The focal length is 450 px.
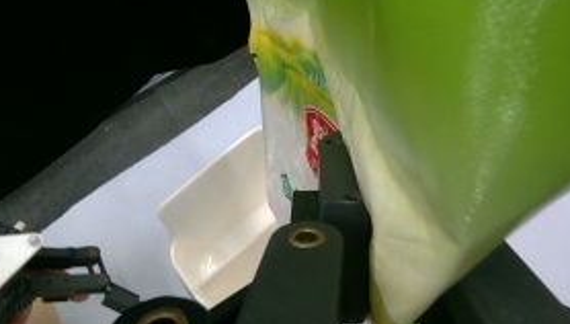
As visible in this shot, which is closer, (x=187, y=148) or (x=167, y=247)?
(x=167, y=247)

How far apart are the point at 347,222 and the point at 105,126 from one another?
5.000 ft

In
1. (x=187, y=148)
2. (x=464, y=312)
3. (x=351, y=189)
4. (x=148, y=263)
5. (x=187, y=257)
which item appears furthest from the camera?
(x=187, y=148)

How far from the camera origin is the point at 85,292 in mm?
343

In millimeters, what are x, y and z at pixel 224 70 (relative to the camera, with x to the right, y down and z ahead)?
(-191, -296, 1470)

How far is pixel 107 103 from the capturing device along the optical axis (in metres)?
1.264

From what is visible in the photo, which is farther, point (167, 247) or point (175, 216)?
point (167, 247)

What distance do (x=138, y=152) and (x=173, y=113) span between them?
159 millimetres

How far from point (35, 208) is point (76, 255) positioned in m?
1.170

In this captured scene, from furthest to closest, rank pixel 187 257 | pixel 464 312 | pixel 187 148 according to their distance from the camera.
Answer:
pixel 187 148 → pixel 187 257 → pixel 464 312

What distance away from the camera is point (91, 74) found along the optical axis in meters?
1.170

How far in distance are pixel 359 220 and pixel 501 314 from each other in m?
0.031

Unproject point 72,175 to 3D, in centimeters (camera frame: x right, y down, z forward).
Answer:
(-62.5, 3.9, 140.1)

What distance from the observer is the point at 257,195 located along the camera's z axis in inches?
17.05

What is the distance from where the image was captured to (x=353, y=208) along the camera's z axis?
81 mm

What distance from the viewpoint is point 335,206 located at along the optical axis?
0.082 meters

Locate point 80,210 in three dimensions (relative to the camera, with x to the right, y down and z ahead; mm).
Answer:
(-222, 53, 518)

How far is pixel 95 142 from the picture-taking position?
145.5cm

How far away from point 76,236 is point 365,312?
480 millimetres

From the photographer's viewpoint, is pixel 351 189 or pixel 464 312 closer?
pixel 464 312

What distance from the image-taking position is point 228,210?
0.421 m

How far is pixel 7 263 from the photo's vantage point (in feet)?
0.941
